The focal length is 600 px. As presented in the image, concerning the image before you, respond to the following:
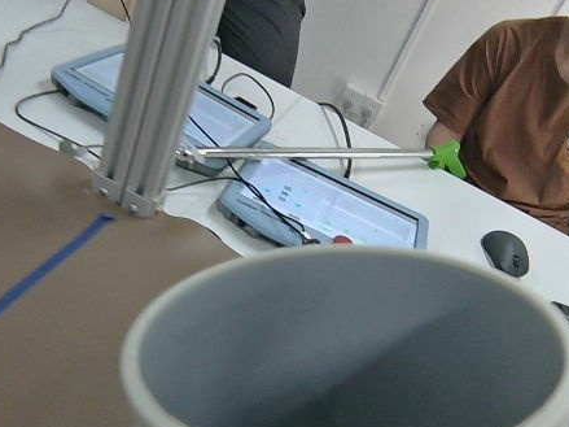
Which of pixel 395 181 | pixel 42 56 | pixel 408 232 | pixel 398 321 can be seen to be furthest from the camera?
pixel 395 181

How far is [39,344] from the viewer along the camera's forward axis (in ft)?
1.444

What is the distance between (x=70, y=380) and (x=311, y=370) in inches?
12.85

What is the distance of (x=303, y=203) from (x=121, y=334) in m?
0.441

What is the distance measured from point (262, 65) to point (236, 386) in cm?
128.5

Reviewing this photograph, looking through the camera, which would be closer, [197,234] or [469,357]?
[469,357]

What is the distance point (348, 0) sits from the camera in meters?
2.352

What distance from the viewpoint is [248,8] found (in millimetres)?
1416

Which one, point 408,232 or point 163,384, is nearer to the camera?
point 163,384

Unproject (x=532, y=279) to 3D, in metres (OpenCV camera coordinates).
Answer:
(0.420, 0.112, 1.006)

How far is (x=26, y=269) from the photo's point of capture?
49.2 centimetres

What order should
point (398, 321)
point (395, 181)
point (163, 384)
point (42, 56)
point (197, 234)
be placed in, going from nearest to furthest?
1. point (163, 384)
2. point (398, 321)
3. point (197, 234)
4. point (42, 56)
5. point (395, 181)

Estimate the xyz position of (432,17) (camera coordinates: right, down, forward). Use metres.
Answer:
(0.561, -0.743, 2.281)

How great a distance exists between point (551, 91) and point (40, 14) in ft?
3.661

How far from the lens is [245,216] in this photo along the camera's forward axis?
794mm

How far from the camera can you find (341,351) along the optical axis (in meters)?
0.151

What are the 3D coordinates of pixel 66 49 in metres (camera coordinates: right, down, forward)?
(-0.369, -0.277, 1.029)

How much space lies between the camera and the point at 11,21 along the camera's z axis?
3.386ft

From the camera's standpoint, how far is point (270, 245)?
2.619 feet

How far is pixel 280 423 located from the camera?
0.155m

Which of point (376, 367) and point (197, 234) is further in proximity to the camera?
point (197, 234)

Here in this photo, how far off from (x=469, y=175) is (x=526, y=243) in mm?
477

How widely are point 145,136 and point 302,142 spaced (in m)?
0.569
